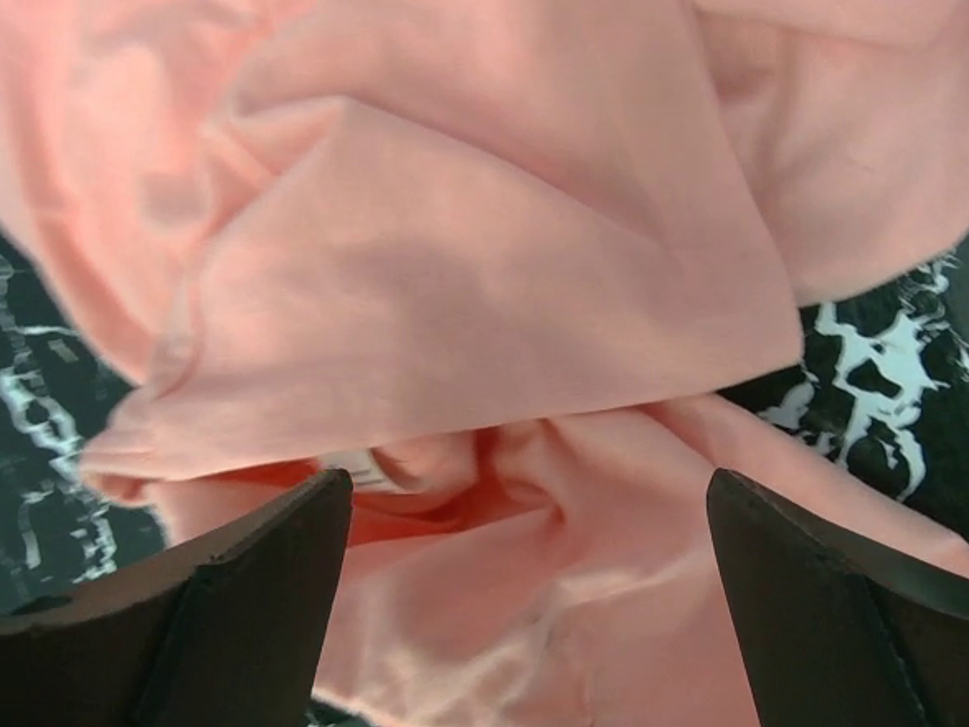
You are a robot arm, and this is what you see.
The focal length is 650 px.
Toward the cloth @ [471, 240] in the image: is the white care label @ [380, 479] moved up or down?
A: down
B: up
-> B: up
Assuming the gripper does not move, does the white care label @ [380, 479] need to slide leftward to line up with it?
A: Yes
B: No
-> B: No
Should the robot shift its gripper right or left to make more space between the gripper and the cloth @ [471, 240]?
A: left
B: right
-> B: right
